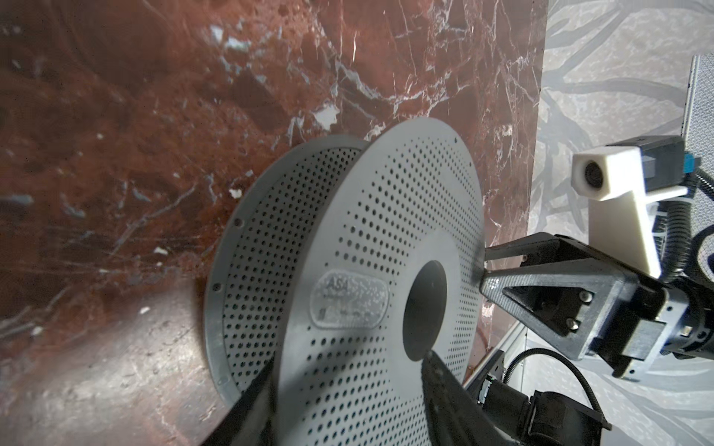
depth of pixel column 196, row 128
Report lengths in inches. About 4.8 in
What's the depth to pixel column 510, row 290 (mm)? About 192 mm
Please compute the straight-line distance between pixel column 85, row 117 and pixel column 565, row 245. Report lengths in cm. About 30.7 cm
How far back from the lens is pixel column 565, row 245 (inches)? About 8.3 in
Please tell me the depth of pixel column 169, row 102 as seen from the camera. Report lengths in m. About 0.113 m
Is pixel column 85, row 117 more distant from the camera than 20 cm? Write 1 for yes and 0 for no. 0
